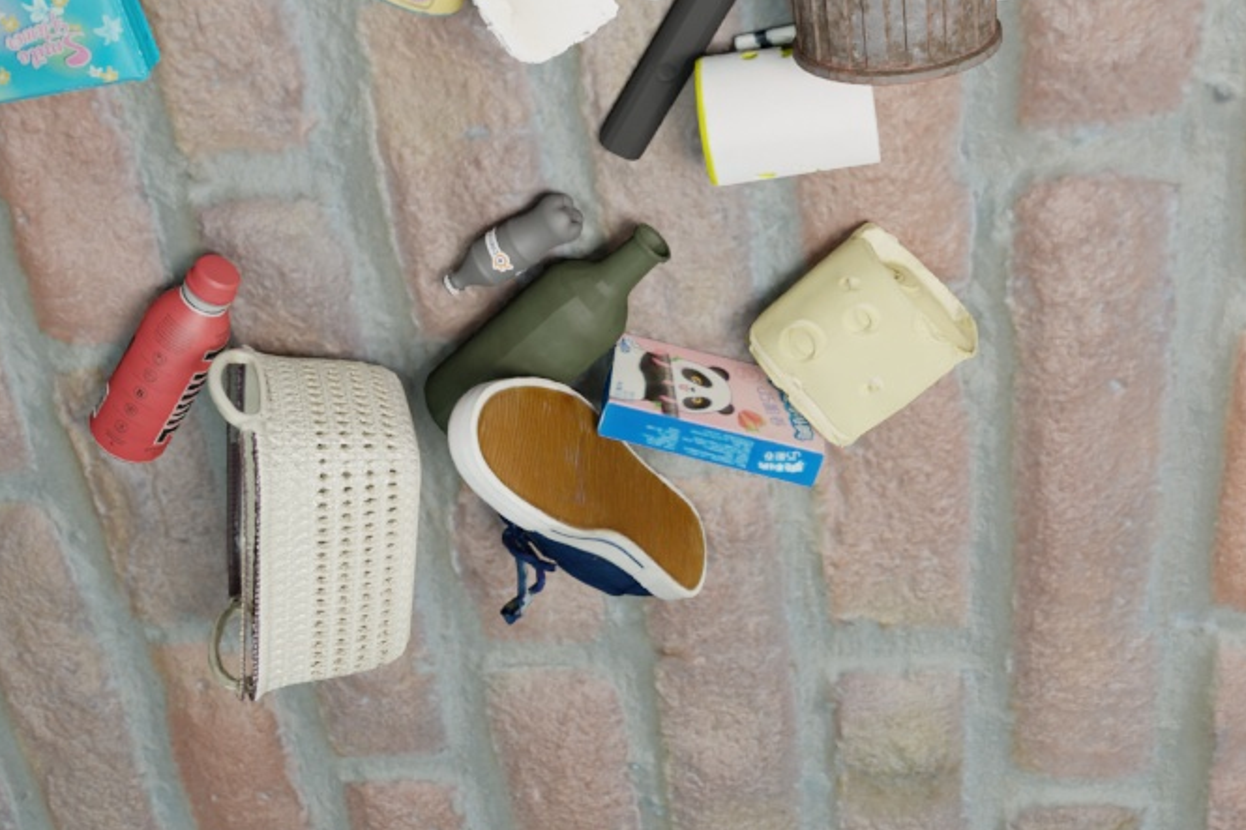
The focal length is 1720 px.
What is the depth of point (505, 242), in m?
1.164
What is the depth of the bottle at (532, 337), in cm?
119.2
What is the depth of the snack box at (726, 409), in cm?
119.8
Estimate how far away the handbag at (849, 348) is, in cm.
116.0
